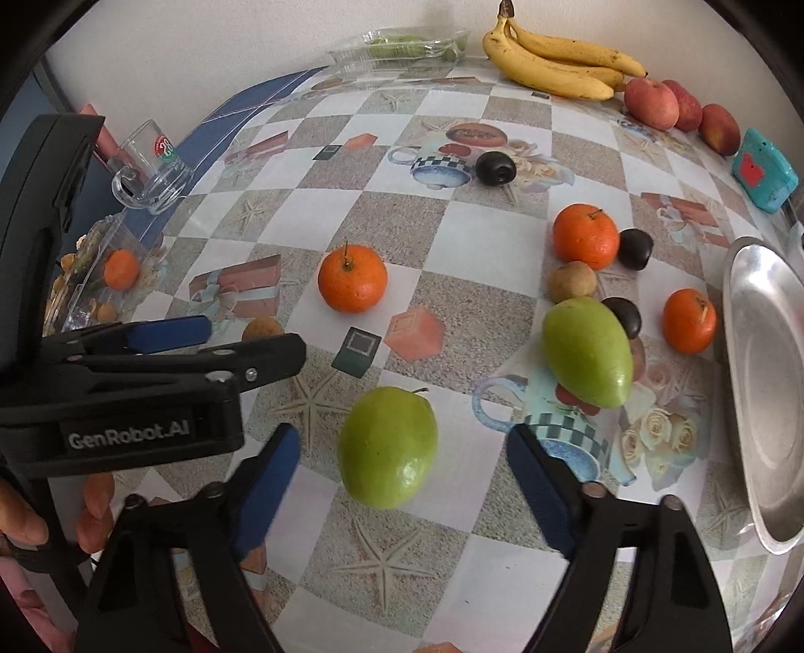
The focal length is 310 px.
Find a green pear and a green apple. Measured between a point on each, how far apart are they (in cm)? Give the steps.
Green pear: at (587, 350), depth ≈ 10.7 cm
Green apple: at (389, 434), depth ≈ 10.6 cm
Gap in the image plane ≈ 8.4 cm
Depth gap = 10.7 − 10.6 = 0.1 cm
Total distance = √(gap in the image plane² + depth gap²) = √(8.4² + 0.1²) = 8.4 cm
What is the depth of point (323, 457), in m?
0.142
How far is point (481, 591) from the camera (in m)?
0.104
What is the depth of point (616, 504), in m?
0.060
